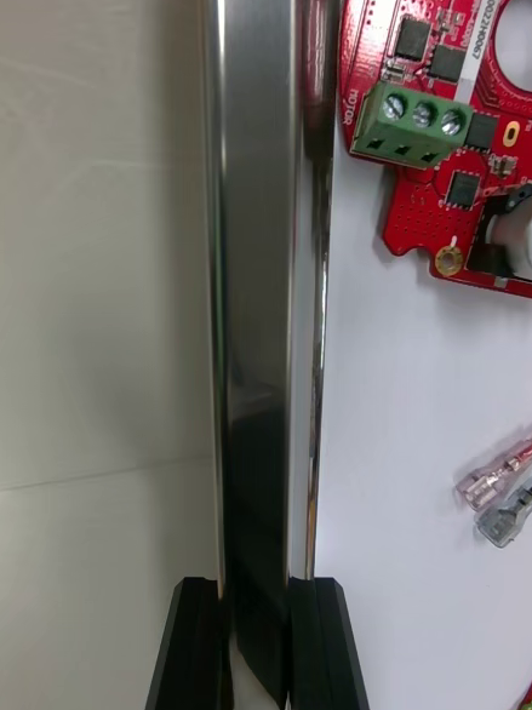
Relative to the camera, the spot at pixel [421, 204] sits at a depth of 11 centimeters.
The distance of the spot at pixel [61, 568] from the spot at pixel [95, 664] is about 4 centimeters.
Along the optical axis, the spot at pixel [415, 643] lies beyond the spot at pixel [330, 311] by 4 centimeters.
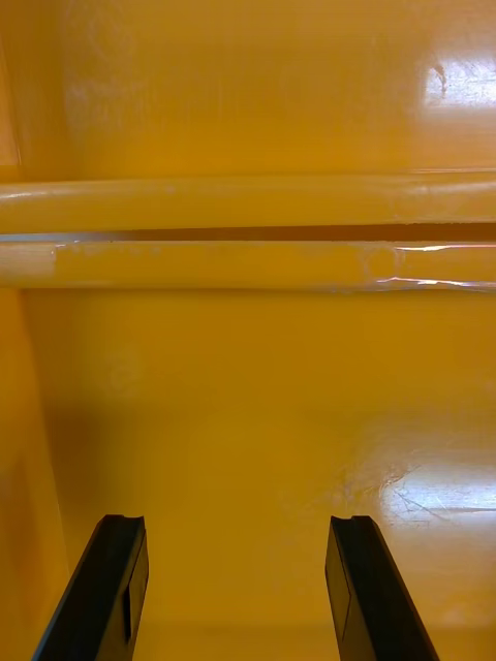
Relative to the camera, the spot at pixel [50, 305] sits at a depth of 20 centimeters.
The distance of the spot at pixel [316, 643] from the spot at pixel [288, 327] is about 22 centimeters.
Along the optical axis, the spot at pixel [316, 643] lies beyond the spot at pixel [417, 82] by 9 centimeters.
